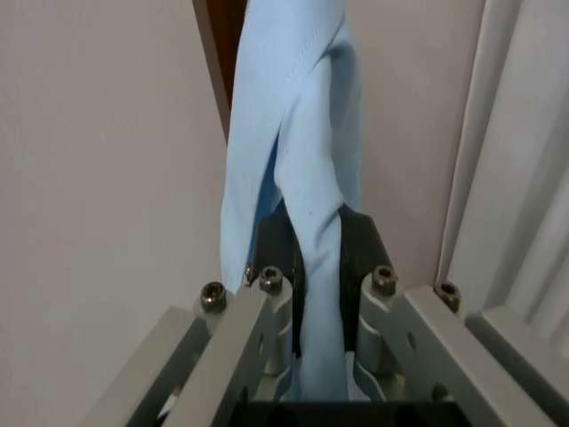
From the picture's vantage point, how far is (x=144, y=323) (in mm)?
420

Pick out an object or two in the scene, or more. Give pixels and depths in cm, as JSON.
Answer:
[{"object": "shirt fabric", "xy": [302, 161], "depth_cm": 11.1}]

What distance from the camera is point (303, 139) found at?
0.112 m
